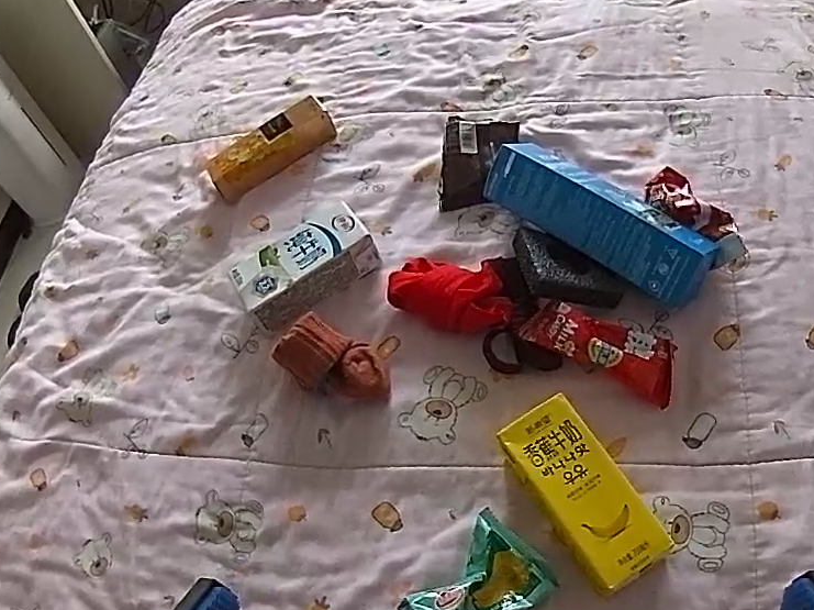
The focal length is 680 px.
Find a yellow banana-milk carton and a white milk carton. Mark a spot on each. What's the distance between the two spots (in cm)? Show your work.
Yellow banana-milk carton: at (583, 494), depth ≈ 39.4 cm
White milk carton: at (304, 263), depth ≈ 49.1 cm
Offset across the image ≈ 25.4 cm
Depth offset = 49.1 - 39.4 = 9.7 cm
Distance = √(offset across the image² + depth offset²) = √(25.4² + 9.7²) = 27.2 cm
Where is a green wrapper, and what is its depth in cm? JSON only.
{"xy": [475, 592], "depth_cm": 39.0}
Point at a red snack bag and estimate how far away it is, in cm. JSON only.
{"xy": [601, 347], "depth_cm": 44.2}
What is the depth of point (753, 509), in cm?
41.4
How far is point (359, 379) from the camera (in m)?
0.455
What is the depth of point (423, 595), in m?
0.372
